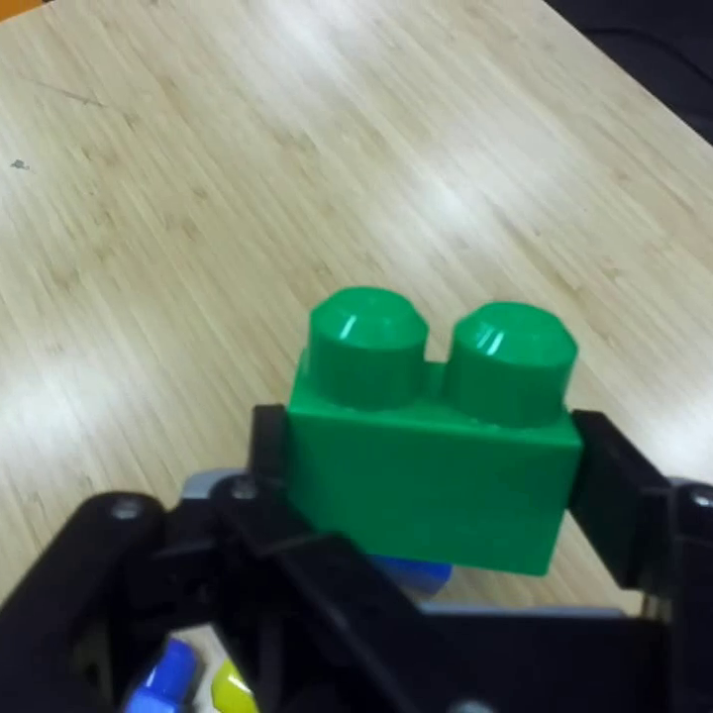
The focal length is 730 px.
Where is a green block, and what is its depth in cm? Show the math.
Position in the image: (433, 447)
Edge pixels: (288, 409), (581, 445)
Apparent span = sqrt((581 - 288)^2 + (445 - 409)^2) = 295 px
Real span ≈ 6.0 cm
Depth = focal length * real span / apparent span = 730 * 6.0 / 295 = 14.8 cm
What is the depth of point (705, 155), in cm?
41.0
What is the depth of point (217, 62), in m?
0.454
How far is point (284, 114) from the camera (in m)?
0.434
